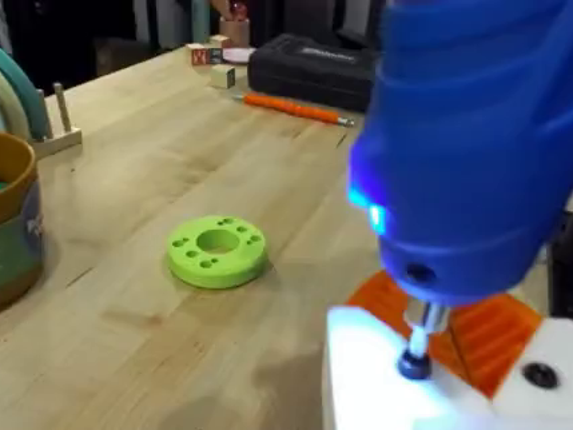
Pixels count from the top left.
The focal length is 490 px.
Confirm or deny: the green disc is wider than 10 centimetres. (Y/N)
N.
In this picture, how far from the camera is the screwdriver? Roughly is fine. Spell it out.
Seventy-three centimetres.
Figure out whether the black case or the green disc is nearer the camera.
The green disc.
